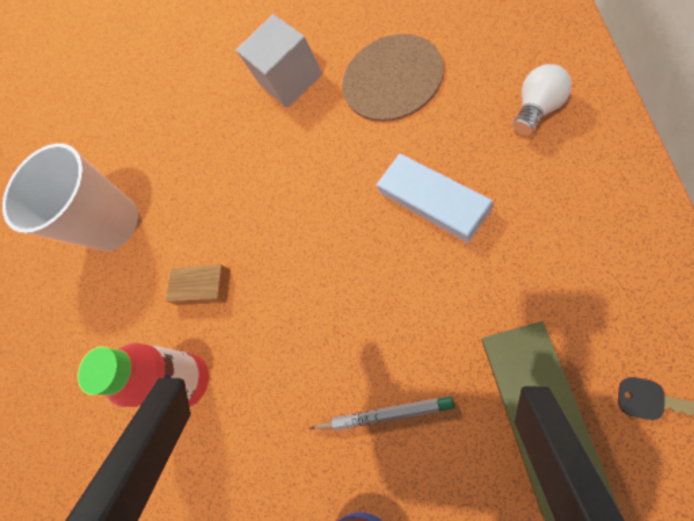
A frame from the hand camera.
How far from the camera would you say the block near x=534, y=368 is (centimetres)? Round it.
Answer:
27cm
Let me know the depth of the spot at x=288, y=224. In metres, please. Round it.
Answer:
0.39m
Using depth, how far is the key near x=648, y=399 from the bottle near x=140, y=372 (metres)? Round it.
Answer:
0.33m
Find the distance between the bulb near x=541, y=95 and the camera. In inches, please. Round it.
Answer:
13in
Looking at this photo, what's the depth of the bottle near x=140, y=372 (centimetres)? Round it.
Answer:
30cm
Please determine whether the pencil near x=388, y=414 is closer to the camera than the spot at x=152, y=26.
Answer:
yes
